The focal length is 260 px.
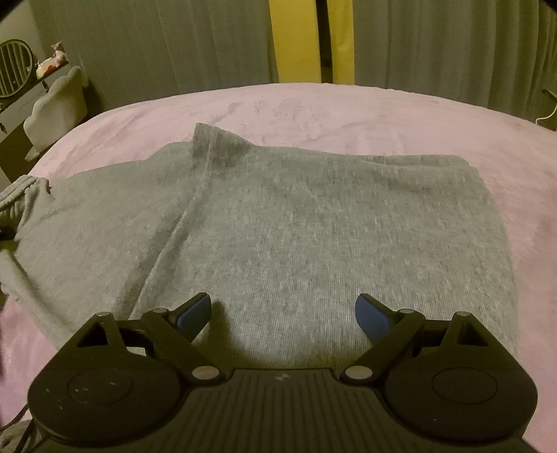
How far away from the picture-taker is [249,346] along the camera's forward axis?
13.7 centimetres

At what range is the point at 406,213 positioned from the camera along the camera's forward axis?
18.6 cm

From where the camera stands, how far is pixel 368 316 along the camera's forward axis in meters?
0.110

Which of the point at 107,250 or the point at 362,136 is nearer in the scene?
the point at 107,250

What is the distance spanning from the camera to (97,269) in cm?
17.8

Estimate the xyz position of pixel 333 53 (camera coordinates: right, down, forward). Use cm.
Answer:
(22.6, -82.6, 96.8)

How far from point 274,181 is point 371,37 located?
1090 millimetres

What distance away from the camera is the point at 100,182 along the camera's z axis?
259mm

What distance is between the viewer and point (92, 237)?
20.4 centimetres

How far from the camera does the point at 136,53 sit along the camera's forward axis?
994 millimetres

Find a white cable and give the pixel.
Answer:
[548,117]

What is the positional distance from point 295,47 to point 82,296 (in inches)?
46.67

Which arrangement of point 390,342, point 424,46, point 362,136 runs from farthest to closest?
point 424,46 > point 362,136 > point 390,342

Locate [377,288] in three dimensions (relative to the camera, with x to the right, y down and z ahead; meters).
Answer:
(0.058, 0.034, 0.152)

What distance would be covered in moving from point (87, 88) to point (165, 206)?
5.970 ft

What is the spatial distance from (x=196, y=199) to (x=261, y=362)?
0.478 ft

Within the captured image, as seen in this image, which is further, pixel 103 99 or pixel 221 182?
pixel 103 99

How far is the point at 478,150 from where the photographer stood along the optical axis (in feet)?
1.015

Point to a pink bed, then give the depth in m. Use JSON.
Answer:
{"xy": [383, 115], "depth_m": 0.366}
